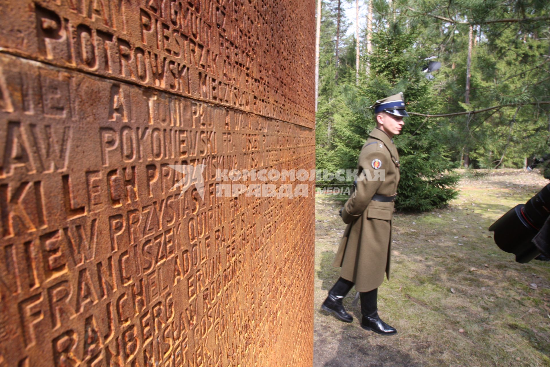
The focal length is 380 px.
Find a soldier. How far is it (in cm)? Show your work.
Position in the image: (369, 220)
Opposite edges: (351, 320), (391, 96)
Apparent size = √((391 - 351)² + (320 - 96)²) = 228 px
Physical size ≈ 169.9 cm
Distance = focal length × physical size / apparent size = 380 × 169.9 / 228 = 283.2 cm
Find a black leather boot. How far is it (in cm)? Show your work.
Position in the image: (373, 314)
Opposite edges: (362, 292), (382, 334)
Apparent size = √((382 - 362)² + (334 - 292)²) = 47 px
Physical size ≈ 36.4 cm
Distance = focal length × physical size / apparent size = 380 × 36.4 / 47 = 294.3 cm
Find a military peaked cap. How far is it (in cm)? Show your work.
Position in the image: (392, 105)
Opposite edges: (369, 107), (404, 105)
Apparent size = √((404 - 369)² + (107 - 105)²) = 35 px
Physical size ≈ 26.6 cm
Distance = focal length × physical size / apparent size = 380 × 26.6 / 35 = 288.8 cm
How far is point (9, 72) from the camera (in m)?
0.80
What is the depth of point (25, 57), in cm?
81.0
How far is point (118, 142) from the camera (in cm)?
93.4
